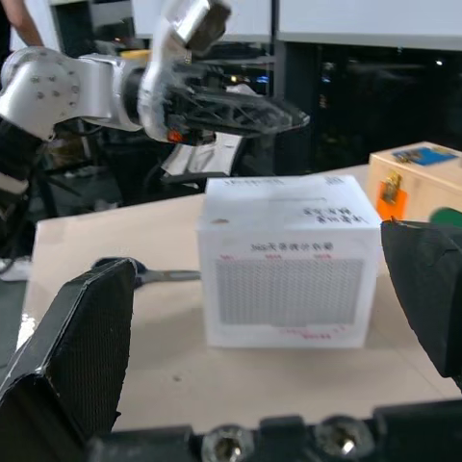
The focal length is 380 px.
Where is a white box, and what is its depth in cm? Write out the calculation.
Pixel: (290, 244)
Edge pixels: (200, 261), (378, 261)
Size in pixels = 378 − 200 = 178 px
Actual size ≈ 15.8 cm
Distance = focal length × actual size ÷ size in pixels = 380 × 15.8 ÷ 178 = 33.7 cm
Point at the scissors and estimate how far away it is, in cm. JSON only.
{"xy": [146, 276], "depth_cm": 49.0}
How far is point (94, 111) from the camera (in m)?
0.329
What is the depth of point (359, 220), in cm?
33.2
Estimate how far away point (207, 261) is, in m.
0.354
